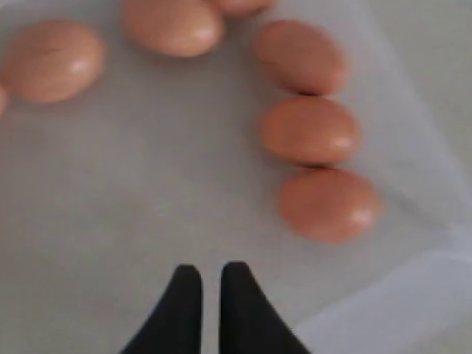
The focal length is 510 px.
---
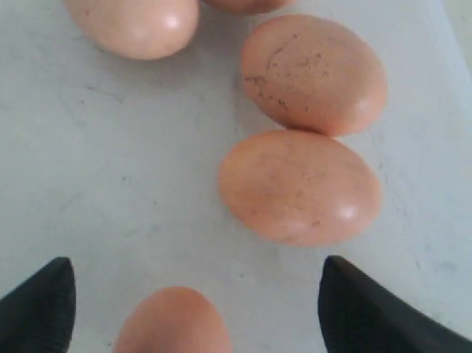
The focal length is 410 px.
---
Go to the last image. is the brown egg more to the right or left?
right
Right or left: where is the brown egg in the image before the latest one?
left
